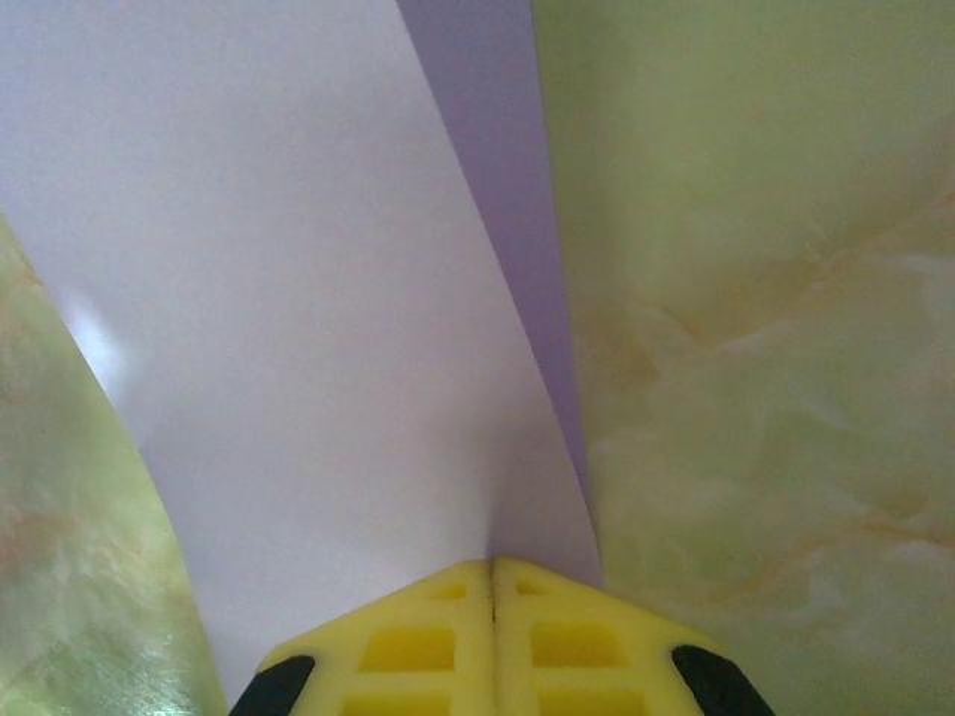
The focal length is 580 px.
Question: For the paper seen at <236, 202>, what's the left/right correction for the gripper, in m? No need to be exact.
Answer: left 0.04

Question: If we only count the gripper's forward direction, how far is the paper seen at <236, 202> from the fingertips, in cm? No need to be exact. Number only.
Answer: 3

